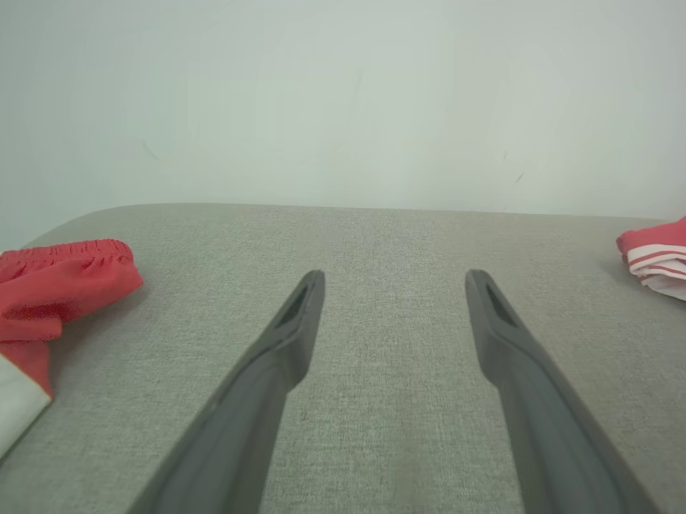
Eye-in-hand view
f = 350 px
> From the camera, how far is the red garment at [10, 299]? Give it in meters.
0.188 m.
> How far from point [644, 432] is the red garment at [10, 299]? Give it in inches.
About 13.3 in, straight-line.
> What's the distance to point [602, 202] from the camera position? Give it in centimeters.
I'd estimate 54.3 cm.
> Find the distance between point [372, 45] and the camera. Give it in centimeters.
The depth is 47.1 cm.
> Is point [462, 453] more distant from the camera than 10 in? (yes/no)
No
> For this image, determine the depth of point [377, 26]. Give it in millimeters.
Roughly 460 mm from the viewpoint.
